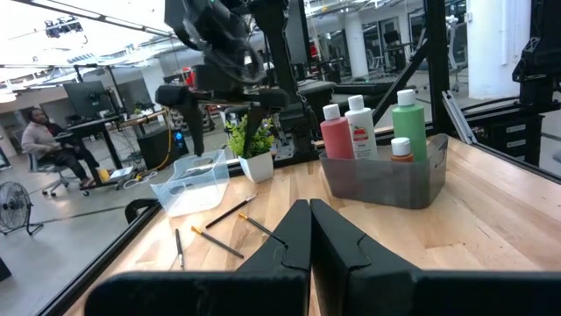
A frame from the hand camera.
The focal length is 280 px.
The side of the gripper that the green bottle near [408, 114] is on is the right.
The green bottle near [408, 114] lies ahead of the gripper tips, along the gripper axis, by 0.361 m.
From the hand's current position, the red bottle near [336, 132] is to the right.
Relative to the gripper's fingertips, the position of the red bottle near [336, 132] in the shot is higher.
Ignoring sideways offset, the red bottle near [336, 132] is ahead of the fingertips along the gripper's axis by 0.393 m.
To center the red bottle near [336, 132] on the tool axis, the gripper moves 0.082 m right and 0.068 m down.
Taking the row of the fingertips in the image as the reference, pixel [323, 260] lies below it.
